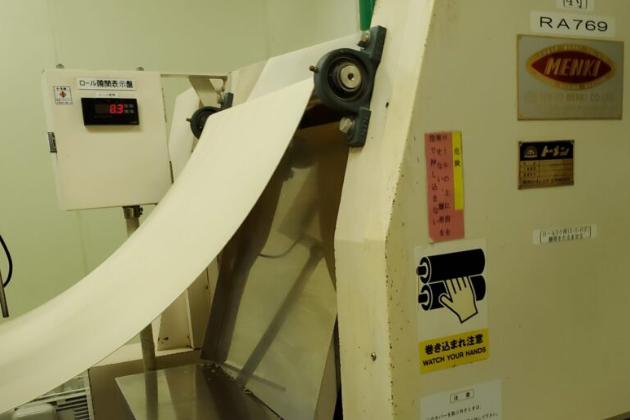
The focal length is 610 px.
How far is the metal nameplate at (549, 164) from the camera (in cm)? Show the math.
Edges: (518, 164), (574, 164)
Actual span ~ 7.1 cm
Span in pixels = 574 - 518 = 56 px
Distance = focal length * actual span / span in pixels = 610 * 7.1 / 56 = 77.3 cm
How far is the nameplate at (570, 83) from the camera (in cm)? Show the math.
Edges: (516, 77), (623, 77)
Actual span ~ 13.5 cm
Span in pixels = 623 - 516 = 107 px
Distance = focal length * actual span / span in pixels = 610 * 13.5 / 107 = 77.0 cm
